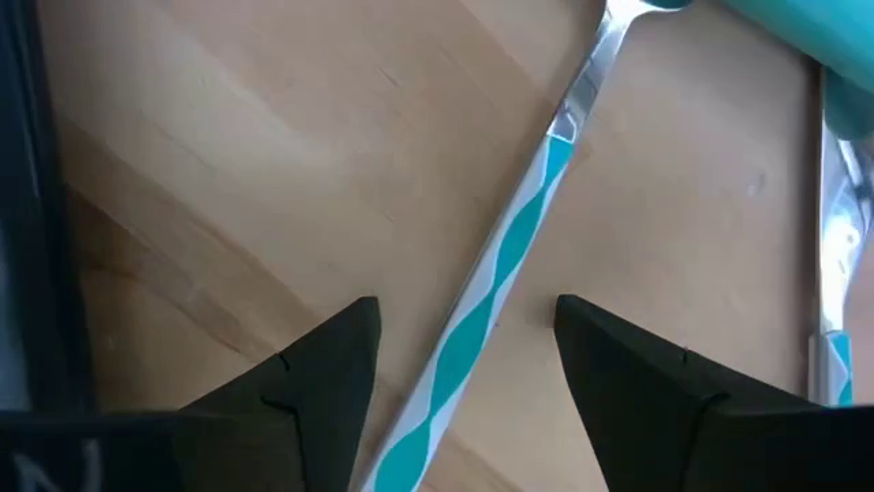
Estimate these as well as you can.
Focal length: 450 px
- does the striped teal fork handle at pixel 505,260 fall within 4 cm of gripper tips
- Yes
